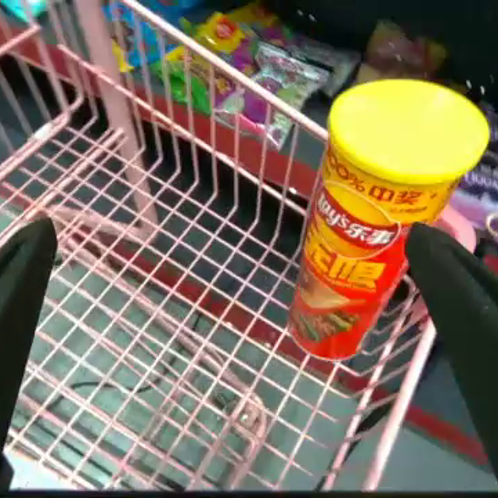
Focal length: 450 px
Query: How far off is the yellow lid from whoever took this picture? (Unit: meters)
Result: approx. 0.205 metres
Query: will need to grip the yellow lid, how wide is it
(Unit: meters)
Result: approx. 0.071 metres
